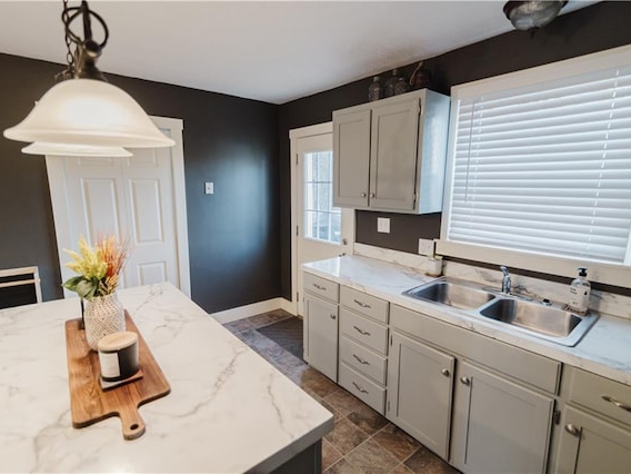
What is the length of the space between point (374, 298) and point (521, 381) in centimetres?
85

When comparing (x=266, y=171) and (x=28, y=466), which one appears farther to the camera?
(x=266, y=171)

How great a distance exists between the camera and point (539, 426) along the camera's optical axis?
1391 millimetres

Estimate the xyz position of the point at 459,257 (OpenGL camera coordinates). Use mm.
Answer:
(1008, -144, -2256)

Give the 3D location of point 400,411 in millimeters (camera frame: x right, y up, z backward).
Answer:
(526, -1080, -1995)

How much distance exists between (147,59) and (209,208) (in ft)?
4.63

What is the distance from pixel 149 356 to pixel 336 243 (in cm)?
221

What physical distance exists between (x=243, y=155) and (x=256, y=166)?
19cm

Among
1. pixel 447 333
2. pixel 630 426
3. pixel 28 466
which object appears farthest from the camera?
pixel 447 333

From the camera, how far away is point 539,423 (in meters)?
1.39

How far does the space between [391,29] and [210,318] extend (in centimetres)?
194

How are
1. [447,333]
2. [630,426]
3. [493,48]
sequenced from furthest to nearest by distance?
[493,48]
[447,333]
[630,426]

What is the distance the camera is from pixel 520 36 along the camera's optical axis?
1869 millimetres

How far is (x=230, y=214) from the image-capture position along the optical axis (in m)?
3.50

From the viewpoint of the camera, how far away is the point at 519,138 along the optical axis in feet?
6.33

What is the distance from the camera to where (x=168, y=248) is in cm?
314

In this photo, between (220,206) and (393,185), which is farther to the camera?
(220,206)

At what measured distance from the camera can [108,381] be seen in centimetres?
105

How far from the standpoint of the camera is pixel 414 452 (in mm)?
1892

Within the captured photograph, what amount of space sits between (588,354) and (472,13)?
5.75 feet

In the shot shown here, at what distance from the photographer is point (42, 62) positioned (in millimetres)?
2411

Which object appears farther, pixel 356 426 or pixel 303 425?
pixel 356 426

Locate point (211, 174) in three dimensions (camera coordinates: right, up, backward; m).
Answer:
(-1.07, 0.65, -3.31)
